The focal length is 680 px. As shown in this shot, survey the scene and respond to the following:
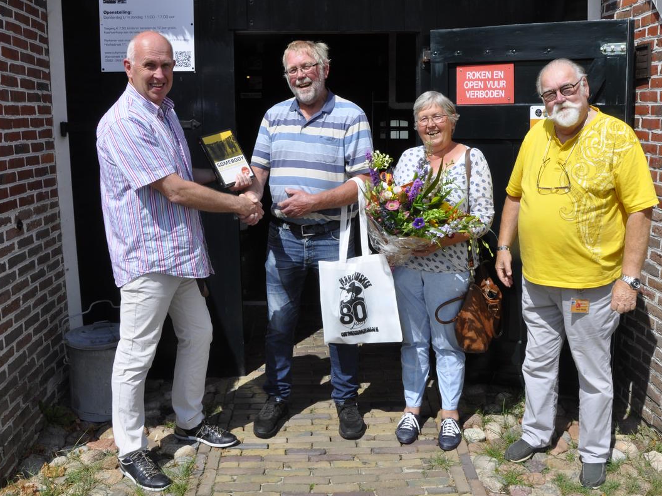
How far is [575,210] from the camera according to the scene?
3193 millimetres

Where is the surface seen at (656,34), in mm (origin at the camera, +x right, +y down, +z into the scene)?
(1810, -1187, 3678)

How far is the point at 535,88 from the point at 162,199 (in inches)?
90.9

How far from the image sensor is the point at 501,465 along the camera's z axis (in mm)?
3678

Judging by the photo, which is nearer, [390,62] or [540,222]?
[540,222]

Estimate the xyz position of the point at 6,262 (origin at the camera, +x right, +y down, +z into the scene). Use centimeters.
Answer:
(-178, 8, 380)

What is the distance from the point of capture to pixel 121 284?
350 centimetres

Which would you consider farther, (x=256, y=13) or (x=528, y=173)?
(x=256, y=13)

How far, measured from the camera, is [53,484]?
143 inches

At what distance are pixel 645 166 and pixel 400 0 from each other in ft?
7.11

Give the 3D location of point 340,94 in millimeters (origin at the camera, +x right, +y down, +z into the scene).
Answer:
(114, -1779, 7839)

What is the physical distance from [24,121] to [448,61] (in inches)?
102

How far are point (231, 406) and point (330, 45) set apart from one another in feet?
15.3

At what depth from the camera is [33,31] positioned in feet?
14.0

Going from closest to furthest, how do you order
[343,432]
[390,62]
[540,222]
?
1. [540,222]
2. [343,432]
3. [390,62]

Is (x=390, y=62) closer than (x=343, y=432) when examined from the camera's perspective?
No

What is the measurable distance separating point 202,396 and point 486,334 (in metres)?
1.68

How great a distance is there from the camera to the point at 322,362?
526cm

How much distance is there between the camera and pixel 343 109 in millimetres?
3821

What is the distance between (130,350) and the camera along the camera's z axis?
3559mm

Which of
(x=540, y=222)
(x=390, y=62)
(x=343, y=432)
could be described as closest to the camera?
(x=540, y=222)

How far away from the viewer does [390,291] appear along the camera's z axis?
373 centimetres

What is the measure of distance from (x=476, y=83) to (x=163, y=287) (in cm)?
226
